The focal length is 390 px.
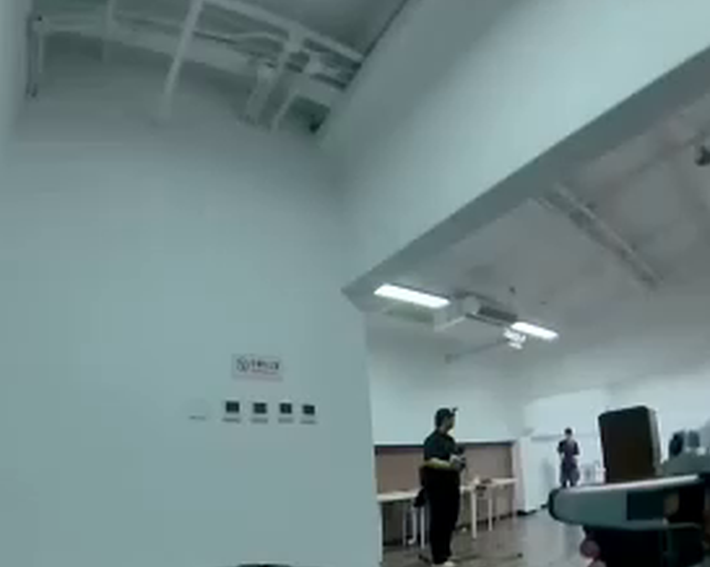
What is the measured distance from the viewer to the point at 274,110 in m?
2.39

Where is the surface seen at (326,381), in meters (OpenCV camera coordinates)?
(-0.127, 0.462, 1.849)

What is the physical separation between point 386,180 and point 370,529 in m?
1.72

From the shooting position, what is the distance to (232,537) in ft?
4.11

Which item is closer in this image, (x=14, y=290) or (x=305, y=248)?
(x=14, y=290)

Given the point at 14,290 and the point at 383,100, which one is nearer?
the point at 14,290

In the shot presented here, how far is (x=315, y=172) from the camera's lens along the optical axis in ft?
8.08

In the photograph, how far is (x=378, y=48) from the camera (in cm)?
223.4

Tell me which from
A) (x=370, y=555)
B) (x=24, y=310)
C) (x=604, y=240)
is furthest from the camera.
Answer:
(x=604, y=240)

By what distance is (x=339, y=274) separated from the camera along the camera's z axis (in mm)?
2203

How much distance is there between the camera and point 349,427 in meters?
1.82

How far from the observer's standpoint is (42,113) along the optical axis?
1.52 meters

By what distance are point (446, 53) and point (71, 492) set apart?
2.38 m

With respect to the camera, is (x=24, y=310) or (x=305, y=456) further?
(x=305, y=456)

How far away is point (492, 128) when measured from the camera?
1.56 meters

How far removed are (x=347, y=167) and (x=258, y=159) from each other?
0.51 m

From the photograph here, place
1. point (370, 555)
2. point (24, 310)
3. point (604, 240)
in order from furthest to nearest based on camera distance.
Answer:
point (604, 240)
point (370, 555)
point (24, 310)

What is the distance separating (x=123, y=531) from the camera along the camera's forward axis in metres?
1.01

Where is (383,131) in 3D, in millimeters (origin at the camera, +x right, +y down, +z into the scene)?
(167, -804, 2147)

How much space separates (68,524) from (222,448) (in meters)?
0.66

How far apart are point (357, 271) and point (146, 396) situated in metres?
1.23

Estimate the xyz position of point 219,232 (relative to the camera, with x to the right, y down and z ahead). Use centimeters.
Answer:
(-62.9, -26.0, 182.8)

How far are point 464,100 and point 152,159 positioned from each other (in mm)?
1430
